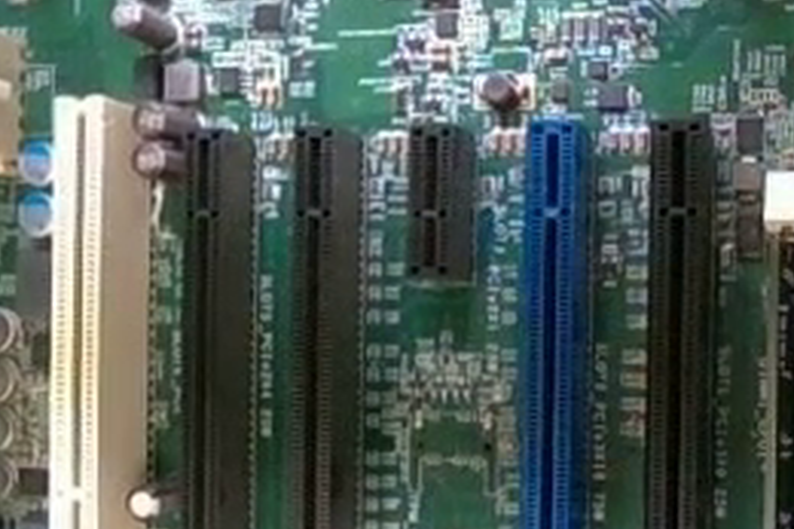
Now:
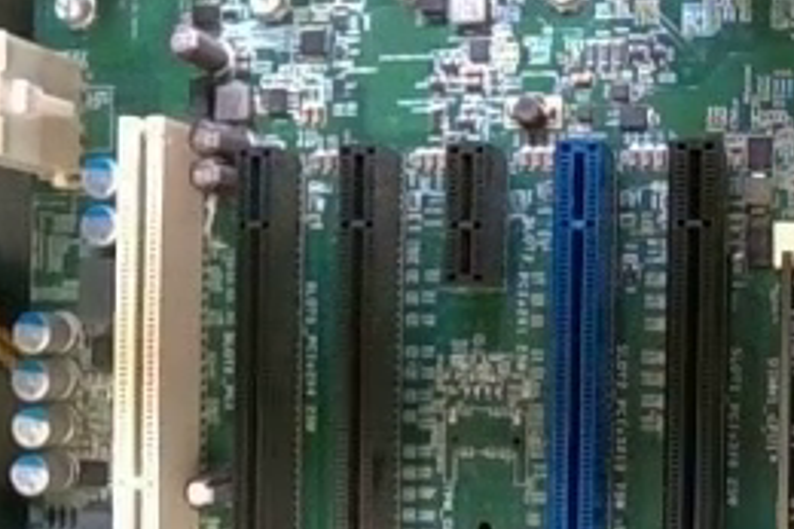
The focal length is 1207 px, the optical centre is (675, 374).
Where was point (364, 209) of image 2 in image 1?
[321, 196]
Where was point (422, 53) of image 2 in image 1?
[385, 28]
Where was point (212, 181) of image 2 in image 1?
[156, 167]
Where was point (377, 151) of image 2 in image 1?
[334, 133]
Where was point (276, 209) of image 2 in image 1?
[227, 197]
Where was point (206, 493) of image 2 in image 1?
[151, 504]
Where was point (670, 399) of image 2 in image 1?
[652, 402]
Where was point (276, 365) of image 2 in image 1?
[227, 365]
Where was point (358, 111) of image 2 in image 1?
[316, 91]
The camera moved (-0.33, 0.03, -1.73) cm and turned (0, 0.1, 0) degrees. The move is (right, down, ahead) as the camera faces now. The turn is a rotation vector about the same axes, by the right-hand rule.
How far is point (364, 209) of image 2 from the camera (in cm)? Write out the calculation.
In image 1: (321, 196)
Lens distortion: small
With the camera's turn undone = (321, 196) rotated by (0, -0.1, 0) degrees = (319, 196)
Parallax in x = 319 − 364 = -45 px
Pixels from centre = 319 − 675 = -356 px
Depth = (focal length × move right − pixels from centre × move ahead) / parallax = (1207 × (-0.33) − (-356) × (-1.73)) / (-45) = (-398.31 − 615.88) / (-45) = -1014.19 / (-45) = 22.5 cm
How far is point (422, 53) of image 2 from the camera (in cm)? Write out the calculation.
In image 1: (385, 28)
Lens distortion: small
With the camera's turn undone = (385, 28) rotated by (0, -0.1, 0) degrees = (383, 28)
Parallax in x = 383 − 422 = -39 px
Pixels from centre = 383 − 675 = -292 px
Depth = (focal length × move right − pixels from centre × move ahead) / parallax = (1207 × (-0.33) − (-292) × (-1.73)) / (-39) = (-398.31 − 505.16) / (-39) = -903.47 / (-39) = 23.2 cm
